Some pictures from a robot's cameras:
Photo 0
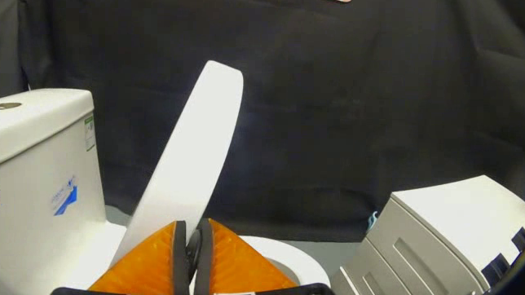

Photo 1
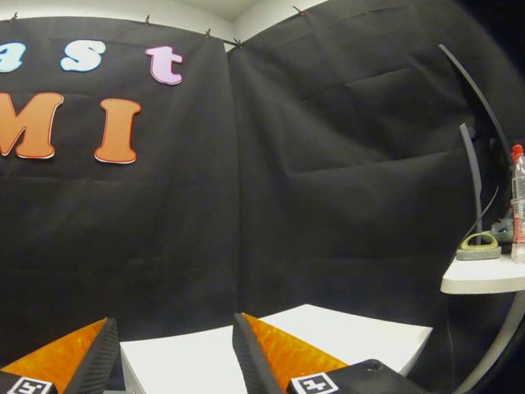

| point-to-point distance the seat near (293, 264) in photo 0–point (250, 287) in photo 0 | 51 centimetres |
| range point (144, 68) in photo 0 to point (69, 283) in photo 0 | 87 centimetres |
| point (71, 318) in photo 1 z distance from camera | 74 centimetres |
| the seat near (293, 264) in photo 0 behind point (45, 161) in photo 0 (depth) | 25 centimetres |
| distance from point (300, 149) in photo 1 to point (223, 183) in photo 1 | 40 centimetres |
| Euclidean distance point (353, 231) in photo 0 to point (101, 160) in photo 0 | 148 centimetres |
